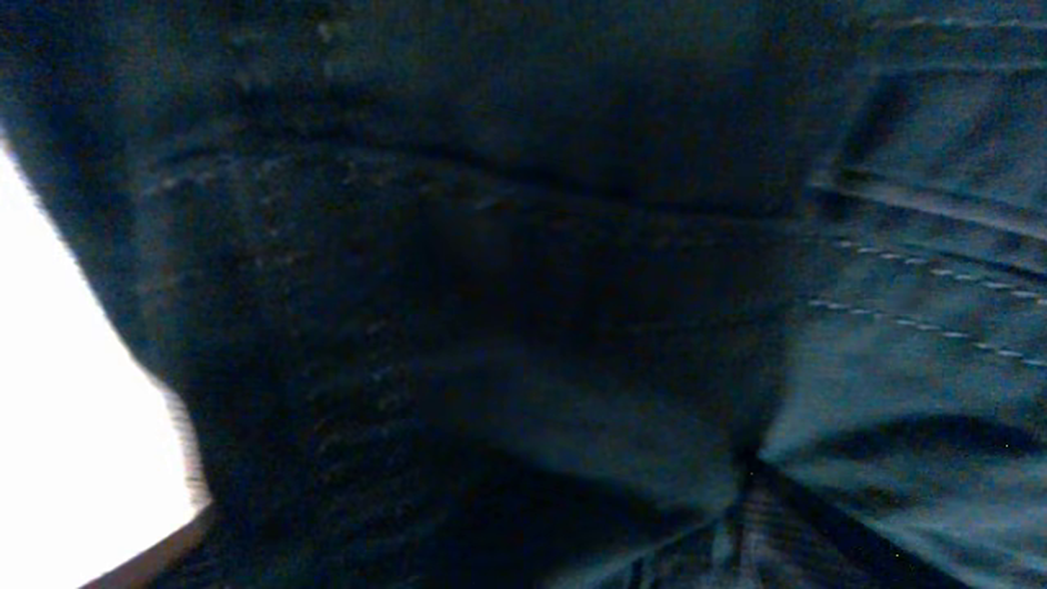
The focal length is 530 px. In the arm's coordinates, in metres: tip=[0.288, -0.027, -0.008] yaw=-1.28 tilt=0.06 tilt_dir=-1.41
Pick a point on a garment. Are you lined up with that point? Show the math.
Garment: pixel (503, 305)
Going straight down, the gripper lands at: (519, 457)
Gap right in the picture ≈ -0.002 m
Gap up in the picture ≈ 0.031 m
Picture right, in the arm's axes = (cos(yaw), sin(yaw)) = (cos(-1.28), sin(-1.28)) = (0.287, -0.958)
Picture up, in the arm's axes = (-sin(yaw), cos(yaw)) = (0.958, 0.287)
Move = gap right × picture right + gap up × picture up = -0.002 × (0.287, -0.958) + 0.031 × (0.958, 0.287) = (0.029, 0.011) m
Target = tip + move = (0.288, -0.027) + (0.029, 0.011) = (0.317, -0.016) m
Length of the move = √(0.029² + 0.011²) = 0.031 m
Lined up (within 0.02 m)? 0.031 ≥ 0.02, so no
